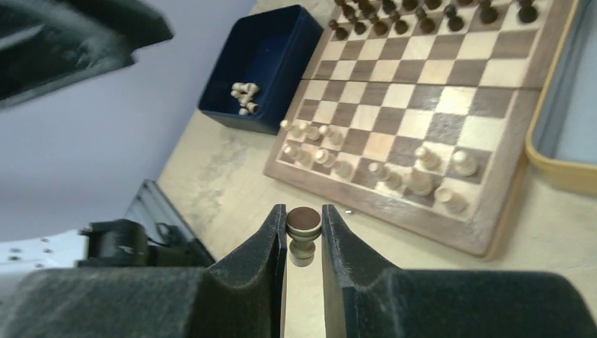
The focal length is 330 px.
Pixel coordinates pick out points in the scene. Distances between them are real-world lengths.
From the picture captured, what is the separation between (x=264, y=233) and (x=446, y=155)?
23.4cm

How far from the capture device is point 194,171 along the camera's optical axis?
61.0 cm

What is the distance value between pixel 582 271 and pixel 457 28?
9.49 inches

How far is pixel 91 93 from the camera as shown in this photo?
60.3cm

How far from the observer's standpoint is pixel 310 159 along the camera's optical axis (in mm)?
394

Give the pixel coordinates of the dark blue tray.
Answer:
(281,38)

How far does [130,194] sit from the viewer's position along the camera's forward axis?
0.716 meters

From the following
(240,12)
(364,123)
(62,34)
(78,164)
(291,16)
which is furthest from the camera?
(240,12)

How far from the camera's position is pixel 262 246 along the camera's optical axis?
0.307ft

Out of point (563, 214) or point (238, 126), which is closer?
point (563, 214)

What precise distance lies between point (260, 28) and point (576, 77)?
46.2 cm

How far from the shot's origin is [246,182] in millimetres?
498

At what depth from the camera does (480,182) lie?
0.260 meters

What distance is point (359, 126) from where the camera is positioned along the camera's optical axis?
36.2 centimetres

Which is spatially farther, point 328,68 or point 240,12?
point 240,12

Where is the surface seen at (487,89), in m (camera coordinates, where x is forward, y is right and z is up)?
(0.282, 0.167, 0.070)

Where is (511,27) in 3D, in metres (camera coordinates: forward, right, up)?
(0.288, 0.192, 0.128)

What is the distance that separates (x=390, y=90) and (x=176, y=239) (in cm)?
42.2
